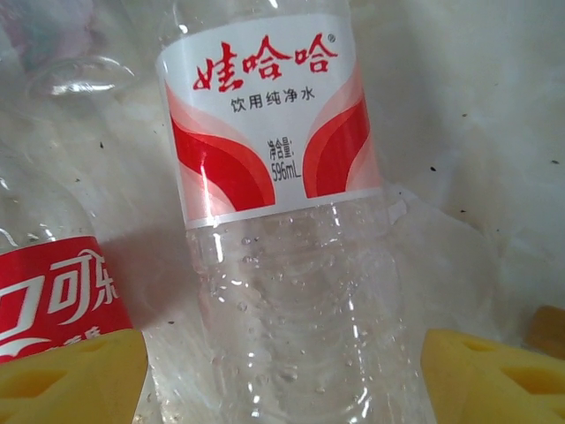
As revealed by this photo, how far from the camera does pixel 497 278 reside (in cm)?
14.6

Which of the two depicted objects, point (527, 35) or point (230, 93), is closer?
point (230, 93)

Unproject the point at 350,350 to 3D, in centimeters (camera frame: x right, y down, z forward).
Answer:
(2.9, 5.8, 14.9)

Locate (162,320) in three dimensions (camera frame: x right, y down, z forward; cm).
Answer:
(-5.3, 4.6, 15.2)

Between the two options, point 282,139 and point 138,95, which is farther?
point 138,95

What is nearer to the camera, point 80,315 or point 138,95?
point 80,315

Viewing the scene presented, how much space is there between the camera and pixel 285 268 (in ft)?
0.489

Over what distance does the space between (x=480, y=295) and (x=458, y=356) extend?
83 millimetres

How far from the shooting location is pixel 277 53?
0.085 meters

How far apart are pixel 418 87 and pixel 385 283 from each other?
0.275 feet

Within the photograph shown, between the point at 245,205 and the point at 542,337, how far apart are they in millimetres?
117

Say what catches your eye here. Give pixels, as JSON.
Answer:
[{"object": "clear red-label bottle", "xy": [264, 133]}]

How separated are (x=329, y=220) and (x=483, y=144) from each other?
0.096 metres

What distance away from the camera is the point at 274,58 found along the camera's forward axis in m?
0.085

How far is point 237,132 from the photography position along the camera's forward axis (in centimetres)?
8.6

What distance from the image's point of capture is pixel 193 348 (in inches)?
5.97

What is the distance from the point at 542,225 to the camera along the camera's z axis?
0.144 m

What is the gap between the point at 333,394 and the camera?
5.88 inches
